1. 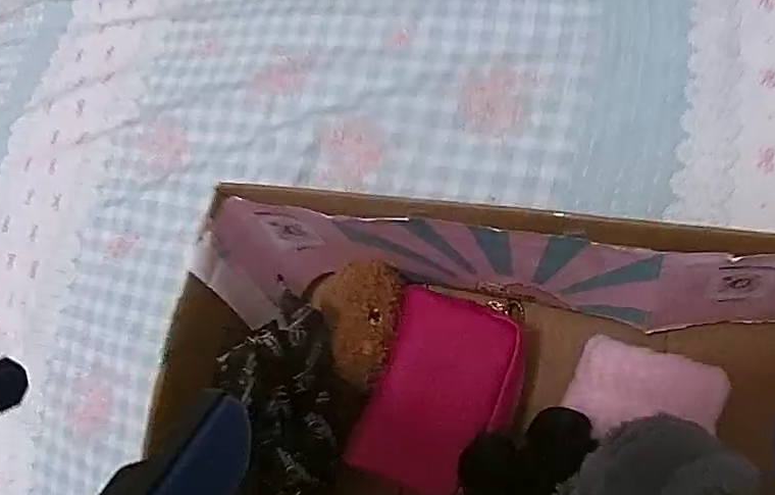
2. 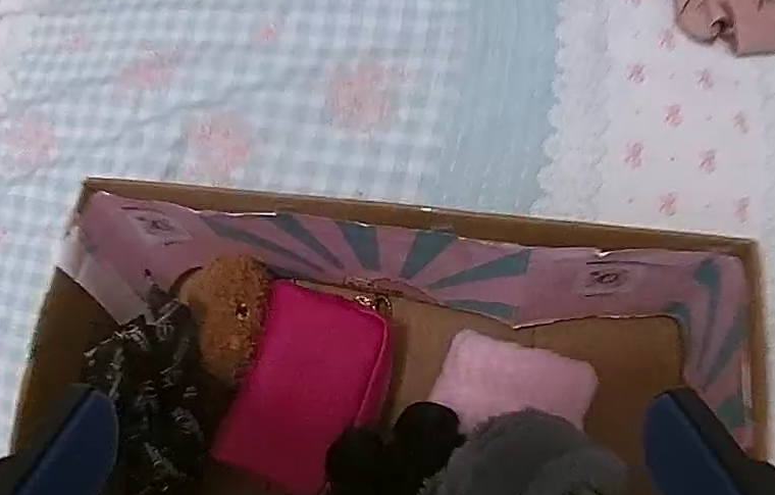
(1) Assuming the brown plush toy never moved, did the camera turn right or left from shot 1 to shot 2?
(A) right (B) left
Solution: (A)
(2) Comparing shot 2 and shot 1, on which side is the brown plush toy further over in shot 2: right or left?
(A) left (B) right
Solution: (A)
